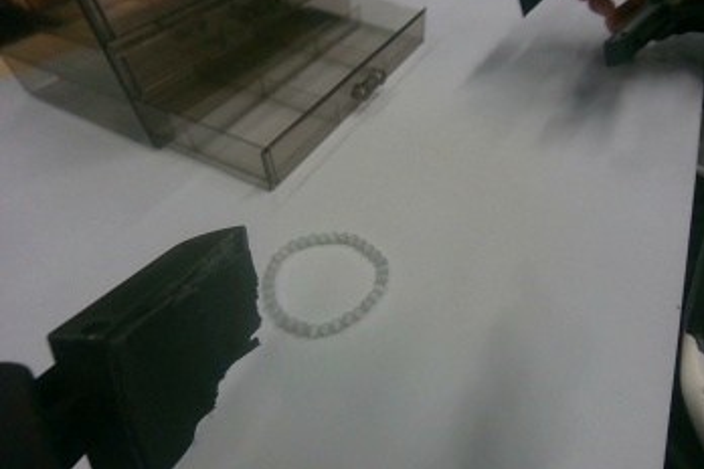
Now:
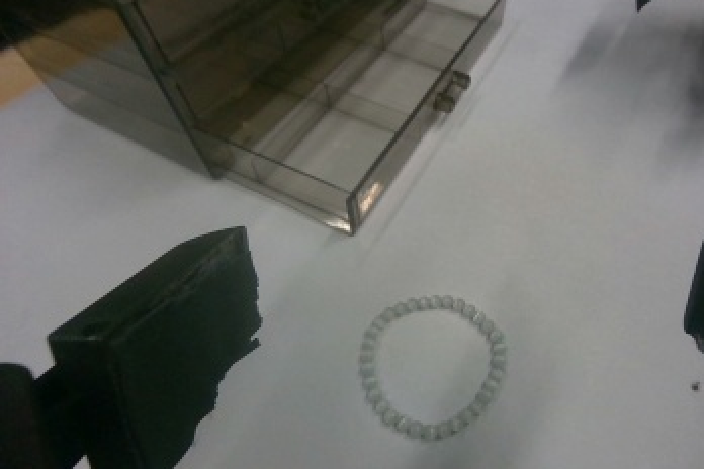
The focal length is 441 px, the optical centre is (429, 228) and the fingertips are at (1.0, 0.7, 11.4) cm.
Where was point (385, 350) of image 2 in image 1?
[287, 273]
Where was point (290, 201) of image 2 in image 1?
[221, 165]
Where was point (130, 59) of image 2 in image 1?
[83, 35]
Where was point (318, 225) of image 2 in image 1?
[242, 183]
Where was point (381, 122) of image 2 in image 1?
[305, 106]
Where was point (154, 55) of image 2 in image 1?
[103, 32]
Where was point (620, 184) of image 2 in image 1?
[506, 156]
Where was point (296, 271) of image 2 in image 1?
[216, 218]
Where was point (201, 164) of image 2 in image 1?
[144, 135]
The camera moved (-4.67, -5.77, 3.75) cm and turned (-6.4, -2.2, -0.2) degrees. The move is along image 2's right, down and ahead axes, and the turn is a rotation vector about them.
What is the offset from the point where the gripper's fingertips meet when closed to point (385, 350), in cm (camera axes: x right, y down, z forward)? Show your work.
Same point in image 1: (287, 273)
Lens distortion: small
Without the rotation = (287, 273) rotated by (6.4, 2.2, 0.2) degrees = (306, 223)
Disparity in y = 223 - 350 = -127 px
Pixels from centre = 223 - 228 = -5 px
Depth = (focal length * move down - pixels from centre * move ahead) / disparity = (441 * (-5.77) - (-5) * 3.75) / (-127) = (-2544.57 - (-18.75)) / (-127) = -2525.82 / (-127) = 19.9 cm
Right of the camera = (x - centre x) * depth / focal length = (385 - 429) * 19.9 / 441 = -2.0 cm
Down from the camera = (y - centre y) * depth / focal length = (350 - 228) * 19.9 / 441 = 5.5 cm
Offset = (right, down, depth) - fingertips = (-2.0, 5.5, 19.9) - (1.0, 0.7, 11.4) = (-3.0, 4.8, 8.5) cm
Between the fingers? no
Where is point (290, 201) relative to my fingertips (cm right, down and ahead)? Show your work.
Same point in image 1: (221, 165)
Lens distortion: small
Without the rotation = (221, 165) rotated by (6.4, 2.2, 0.2) degrees = (237, 115)
Disparity in y = 115 - 201 = -86 px
Pixels from centre = 115 - 228 = -113 px
Depth = (focal length * move down - pixels from centre * move ahead) / disparity = (441 * (-5.77) - (-113) * 3.75) / (-86) = (-2544.57 - (-423.75)) / (-86) = -2120.82 / (-86) = 24.7 cm
Right of the camera = (x - centre x) * depth / focal length = (290 - 429) * 24.7 / 441 = -7.8 cm
Down from the camera = (y - centre y) * depth / focal length = (201 - 228) * 24.7 / 441 = -1.5 cm
Offset = (right, down, depth) - fingertips = (-7.8, -1.5, 24.7) - (1.0, 0.7, 11.4) = (-8.8, -2.2, 13.3) cm
Between the fingers? no
